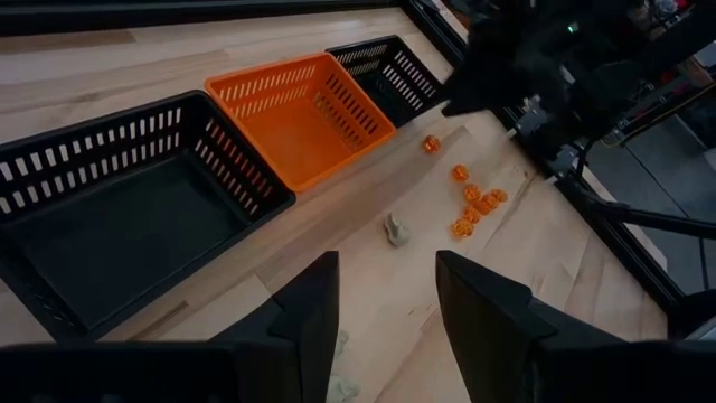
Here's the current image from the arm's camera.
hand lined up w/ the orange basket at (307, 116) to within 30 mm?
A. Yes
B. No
B

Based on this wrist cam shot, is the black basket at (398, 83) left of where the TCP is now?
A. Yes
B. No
B

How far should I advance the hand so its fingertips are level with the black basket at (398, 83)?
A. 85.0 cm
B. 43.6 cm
B

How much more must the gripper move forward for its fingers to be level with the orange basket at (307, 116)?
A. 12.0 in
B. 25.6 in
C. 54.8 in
A

